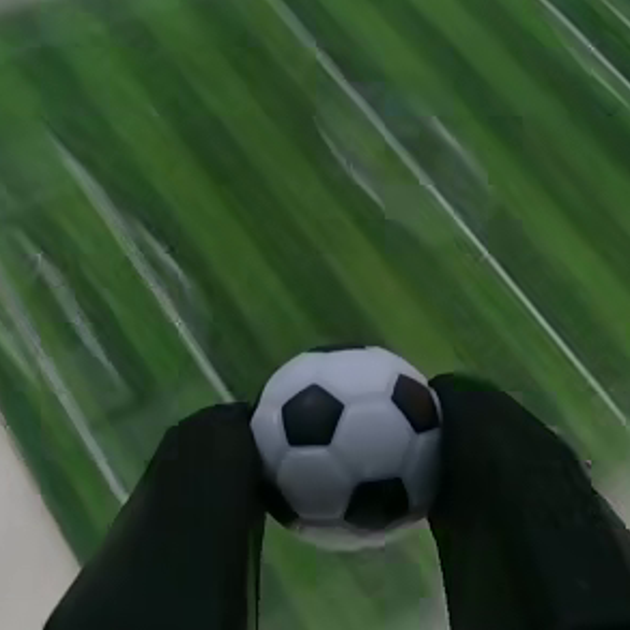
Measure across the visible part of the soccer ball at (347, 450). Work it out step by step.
True span ≈ 2.2 cm
Edge pixels: (340, 348), (354, 549)
Span in the image = √((354 - 340)² + (549 - 348)²) = 201 px
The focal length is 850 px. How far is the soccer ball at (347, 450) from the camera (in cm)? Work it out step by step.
Depth = focal length · true span / span in the image = 850 · 2.2 / 201 = 9.3 cm
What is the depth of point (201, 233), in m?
0.20
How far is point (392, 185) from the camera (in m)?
0.22
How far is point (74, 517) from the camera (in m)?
0.17
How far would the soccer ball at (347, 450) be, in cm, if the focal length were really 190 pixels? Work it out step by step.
Depth = focal length · true span / span in the image = 190 · 2.2 / 201 = 2.1 cm
